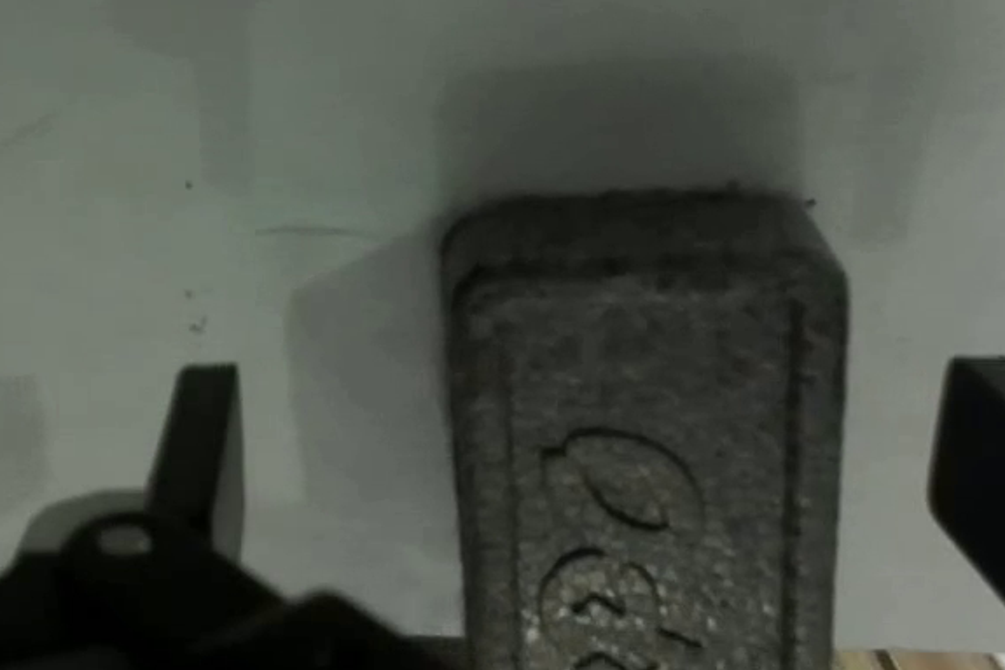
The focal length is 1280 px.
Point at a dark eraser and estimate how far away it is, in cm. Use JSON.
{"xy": [651, 303], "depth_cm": 15.1}
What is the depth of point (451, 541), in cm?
20.3
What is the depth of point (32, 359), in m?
0.206
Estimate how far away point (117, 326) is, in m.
0.202
